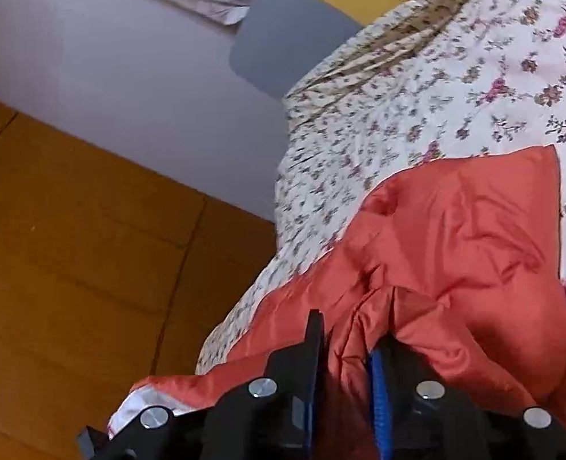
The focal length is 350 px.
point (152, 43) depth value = 1.3 m
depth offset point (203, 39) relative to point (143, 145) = -0.5 m
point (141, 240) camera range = 1.7 m
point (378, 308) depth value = 0.1 m
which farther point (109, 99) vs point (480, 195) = point (109, 99)
